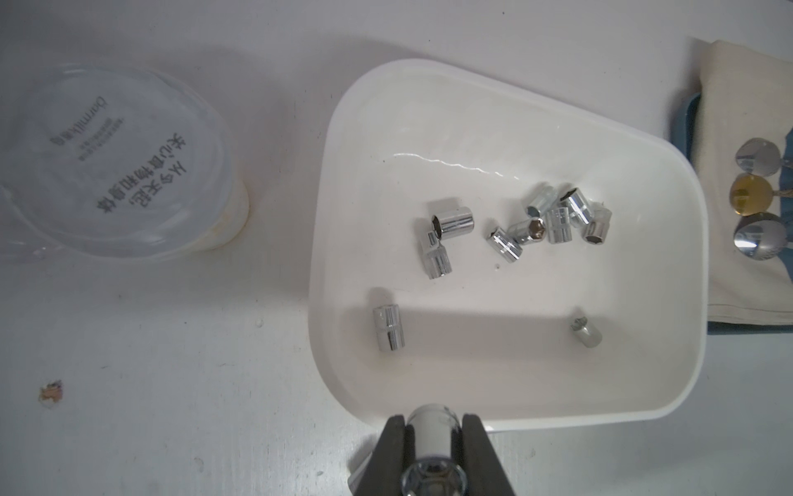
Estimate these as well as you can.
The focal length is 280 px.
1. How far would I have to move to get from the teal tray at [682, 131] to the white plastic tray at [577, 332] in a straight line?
Best guess: 8.8 inches.
